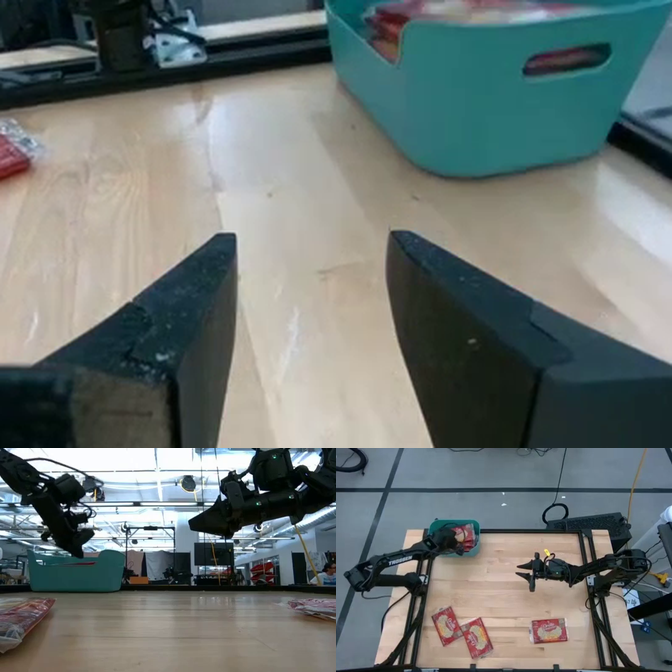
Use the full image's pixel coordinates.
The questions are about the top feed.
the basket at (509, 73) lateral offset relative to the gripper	14.0 centimeters to the right
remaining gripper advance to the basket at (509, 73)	22.9 centimeters
